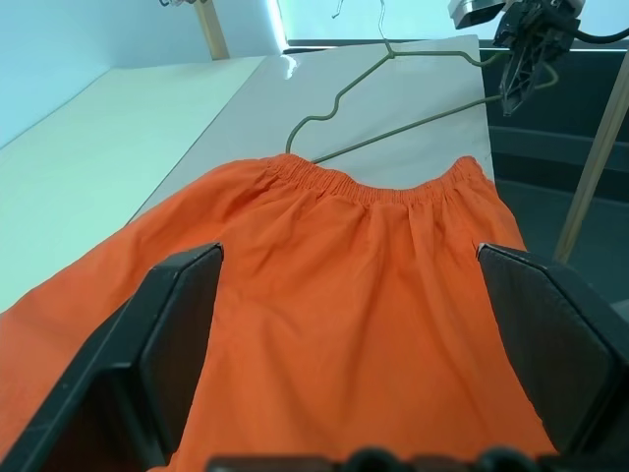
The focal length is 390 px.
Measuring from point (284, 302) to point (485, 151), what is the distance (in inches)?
11.13

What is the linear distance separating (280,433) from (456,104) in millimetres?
450

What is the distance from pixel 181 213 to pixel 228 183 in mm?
54

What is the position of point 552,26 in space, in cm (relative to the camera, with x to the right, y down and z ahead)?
(20.5, -18.0, 33.3)

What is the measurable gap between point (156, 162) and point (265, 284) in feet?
0.978

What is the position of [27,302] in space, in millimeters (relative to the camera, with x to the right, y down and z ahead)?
(-266, 64, 350)

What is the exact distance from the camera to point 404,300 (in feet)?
0.989

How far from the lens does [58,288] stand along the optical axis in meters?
0.355

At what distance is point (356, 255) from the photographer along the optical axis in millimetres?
341

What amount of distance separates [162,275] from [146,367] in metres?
0.021

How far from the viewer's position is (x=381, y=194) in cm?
38.4

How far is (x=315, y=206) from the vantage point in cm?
38.4

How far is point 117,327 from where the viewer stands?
65 mm

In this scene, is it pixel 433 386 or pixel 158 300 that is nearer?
pixel 158 300

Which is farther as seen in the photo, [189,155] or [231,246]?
[189,155]

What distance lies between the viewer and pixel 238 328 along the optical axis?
0.310 meters

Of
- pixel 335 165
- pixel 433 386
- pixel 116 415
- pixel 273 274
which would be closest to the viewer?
pixel 116 415

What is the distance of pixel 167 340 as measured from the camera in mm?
68

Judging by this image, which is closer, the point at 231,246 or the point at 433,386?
the point at 433,386

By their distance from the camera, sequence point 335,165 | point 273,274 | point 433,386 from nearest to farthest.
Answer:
point 433,386
point 273,274
point 335,165

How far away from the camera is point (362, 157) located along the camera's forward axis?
0.472m

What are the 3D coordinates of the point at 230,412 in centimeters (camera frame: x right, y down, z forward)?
(-5.9, 12.3, 26.4)

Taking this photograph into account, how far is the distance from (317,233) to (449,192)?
0.131 m
